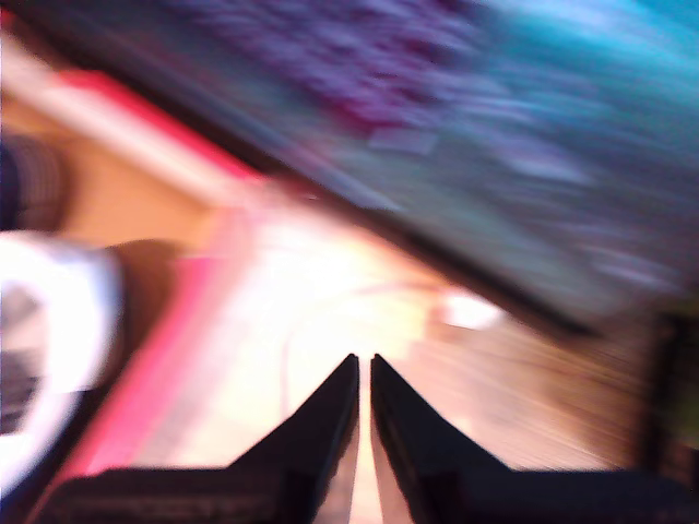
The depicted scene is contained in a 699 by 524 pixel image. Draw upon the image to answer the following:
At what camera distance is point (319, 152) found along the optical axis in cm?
17.7

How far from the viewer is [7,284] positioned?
19.2 cm

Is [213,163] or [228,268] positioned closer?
[213,163]

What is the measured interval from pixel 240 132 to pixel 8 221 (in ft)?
0.57

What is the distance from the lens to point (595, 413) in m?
0.31

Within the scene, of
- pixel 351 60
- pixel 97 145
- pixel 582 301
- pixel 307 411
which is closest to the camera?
pixel 307 411

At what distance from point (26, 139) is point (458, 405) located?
0.31 m

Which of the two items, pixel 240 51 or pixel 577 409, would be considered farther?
pixel 577 409

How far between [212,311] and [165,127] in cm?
12.7

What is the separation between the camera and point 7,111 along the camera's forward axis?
301 millimetres

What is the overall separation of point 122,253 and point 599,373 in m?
0.30

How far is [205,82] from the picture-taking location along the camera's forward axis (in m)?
0.18

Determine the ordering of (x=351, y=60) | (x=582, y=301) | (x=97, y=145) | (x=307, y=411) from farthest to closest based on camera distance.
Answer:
(x=97, y=145)
(x=582, y=301)
(x=351, y=60)
(x=307, y=411)

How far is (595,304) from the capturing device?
0.18 metres

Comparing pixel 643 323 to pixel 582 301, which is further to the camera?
pixel 643 323

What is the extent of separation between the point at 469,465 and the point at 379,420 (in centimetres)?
2.9

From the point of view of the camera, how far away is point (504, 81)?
0.12 m

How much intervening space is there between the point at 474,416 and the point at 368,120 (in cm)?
21.5

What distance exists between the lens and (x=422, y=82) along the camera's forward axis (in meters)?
0.13

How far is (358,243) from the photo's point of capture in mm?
322

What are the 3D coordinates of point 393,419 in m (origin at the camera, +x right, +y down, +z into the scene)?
(0.007, 0.030, 0.094)

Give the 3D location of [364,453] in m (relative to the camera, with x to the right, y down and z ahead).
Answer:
(0.005, 0.111, 0.288)

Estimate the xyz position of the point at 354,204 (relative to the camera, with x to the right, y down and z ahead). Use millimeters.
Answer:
(-1, -23, 196)
